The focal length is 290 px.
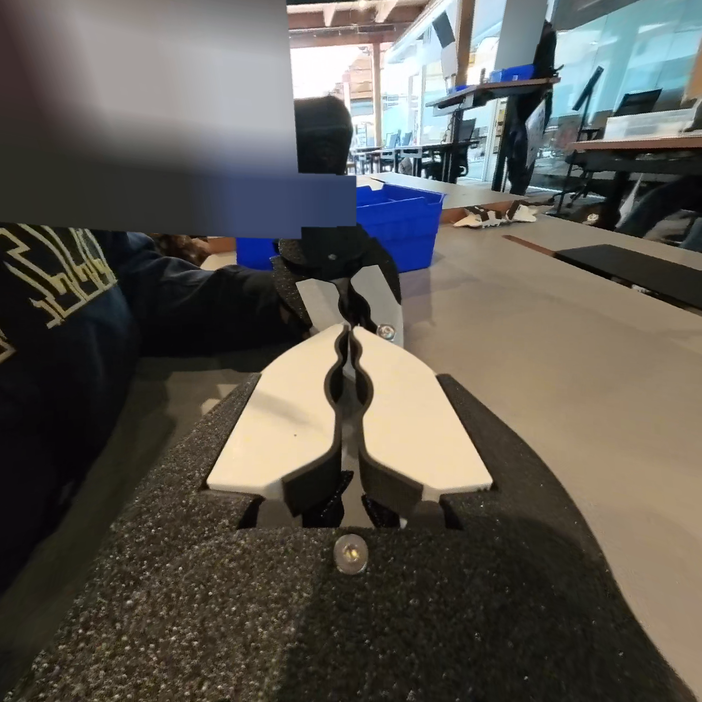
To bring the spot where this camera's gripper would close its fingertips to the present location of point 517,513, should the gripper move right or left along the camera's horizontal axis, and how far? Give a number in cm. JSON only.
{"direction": "right", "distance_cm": 3.3}

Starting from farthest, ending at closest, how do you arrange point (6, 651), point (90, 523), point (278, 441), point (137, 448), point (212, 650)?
point (137, 448)
point (90, 523)
point (6, 651)
point (278, 441)
point (212, 650)

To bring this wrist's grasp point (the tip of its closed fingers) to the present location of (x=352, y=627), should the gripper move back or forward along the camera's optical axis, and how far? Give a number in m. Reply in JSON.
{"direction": "back", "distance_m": 0.102}

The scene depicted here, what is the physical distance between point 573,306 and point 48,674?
421 mm

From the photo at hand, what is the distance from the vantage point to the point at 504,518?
0.187ft

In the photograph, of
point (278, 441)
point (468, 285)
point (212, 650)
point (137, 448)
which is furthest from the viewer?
point (468, 285)

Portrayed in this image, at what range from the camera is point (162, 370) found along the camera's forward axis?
29.7cm

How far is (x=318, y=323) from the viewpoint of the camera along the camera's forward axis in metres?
0.195

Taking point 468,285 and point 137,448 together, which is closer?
point 137,448

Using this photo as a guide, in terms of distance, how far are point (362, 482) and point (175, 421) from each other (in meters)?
0.216

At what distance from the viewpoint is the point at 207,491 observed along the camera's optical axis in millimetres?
62

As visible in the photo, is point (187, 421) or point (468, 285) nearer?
point (187, 421)

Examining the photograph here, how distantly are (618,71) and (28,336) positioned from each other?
5699 mm

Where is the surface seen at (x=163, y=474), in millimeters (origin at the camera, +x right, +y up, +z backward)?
(-41, -27, -65)

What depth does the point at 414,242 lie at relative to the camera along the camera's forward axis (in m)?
0.429

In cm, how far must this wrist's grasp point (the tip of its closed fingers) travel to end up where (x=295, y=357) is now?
4.6

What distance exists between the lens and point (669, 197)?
1574 mm

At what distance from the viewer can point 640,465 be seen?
0.568 feet

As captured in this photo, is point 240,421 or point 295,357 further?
point 295,357

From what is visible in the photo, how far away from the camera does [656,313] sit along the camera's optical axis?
303 millimetres

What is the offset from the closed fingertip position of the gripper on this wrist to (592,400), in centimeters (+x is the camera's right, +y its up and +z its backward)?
(17.8, -4.6, -7.4)

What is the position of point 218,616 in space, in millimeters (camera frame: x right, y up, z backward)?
(-19, -38, -42)

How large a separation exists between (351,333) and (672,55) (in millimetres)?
5277

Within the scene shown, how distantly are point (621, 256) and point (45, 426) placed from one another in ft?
2.159

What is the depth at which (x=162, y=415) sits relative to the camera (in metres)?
0.243

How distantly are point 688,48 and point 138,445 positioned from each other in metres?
5.299

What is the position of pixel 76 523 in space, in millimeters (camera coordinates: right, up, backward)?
(-162, -101, -174)
